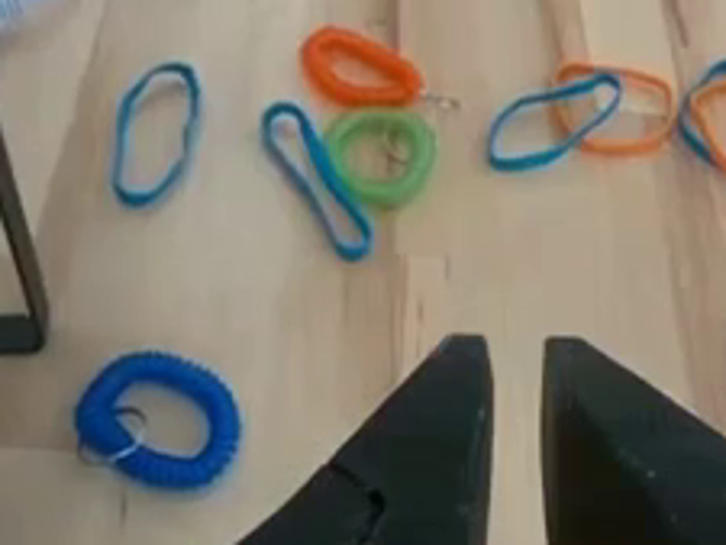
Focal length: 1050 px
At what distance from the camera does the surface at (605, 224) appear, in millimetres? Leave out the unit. 433
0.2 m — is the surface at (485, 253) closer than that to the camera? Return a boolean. false
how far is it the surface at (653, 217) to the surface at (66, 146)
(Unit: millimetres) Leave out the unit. 247
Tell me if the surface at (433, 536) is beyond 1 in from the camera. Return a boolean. true
